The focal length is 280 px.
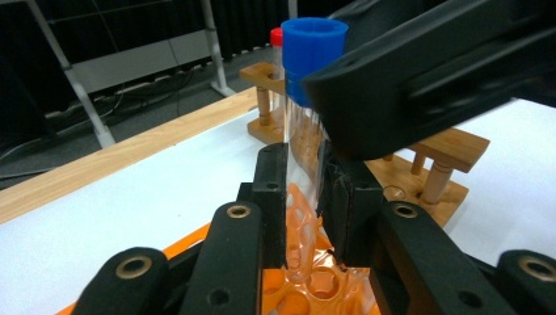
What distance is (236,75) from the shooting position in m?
2.06

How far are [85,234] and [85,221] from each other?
0.02m

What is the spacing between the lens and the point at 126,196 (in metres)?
0.29

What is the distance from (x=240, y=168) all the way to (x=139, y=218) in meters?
0.11

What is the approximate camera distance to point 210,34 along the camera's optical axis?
5.302 ft

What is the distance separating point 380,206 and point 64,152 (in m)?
1.78

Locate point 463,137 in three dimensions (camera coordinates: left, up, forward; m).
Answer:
(-0.131, 0.014, 0.198)

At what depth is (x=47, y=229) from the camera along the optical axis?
0.27 m

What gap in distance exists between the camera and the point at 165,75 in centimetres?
205.4

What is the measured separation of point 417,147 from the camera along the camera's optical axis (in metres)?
0.20

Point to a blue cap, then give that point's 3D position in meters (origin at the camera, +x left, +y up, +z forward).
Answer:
(314,40), at (-0.007, 0.022, 0.053)

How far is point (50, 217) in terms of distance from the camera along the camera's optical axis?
0.913 feet

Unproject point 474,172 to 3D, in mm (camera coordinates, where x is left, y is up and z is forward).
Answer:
(-200, -15, 287)

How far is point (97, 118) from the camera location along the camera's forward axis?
1.46m

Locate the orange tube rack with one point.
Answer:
(308, 289)

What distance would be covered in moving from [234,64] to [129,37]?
0.78 metres

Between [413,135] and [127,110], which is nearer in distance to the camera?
[413,135]

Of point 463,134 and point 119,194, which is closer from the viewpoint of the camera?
point 463,134

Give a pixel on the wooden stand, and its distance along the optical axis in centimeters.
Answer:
(453, 148), 18.9 centimeters

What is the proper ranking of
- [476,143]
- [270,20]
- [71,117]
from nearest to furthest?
[476,143], [71,117], [270,20]
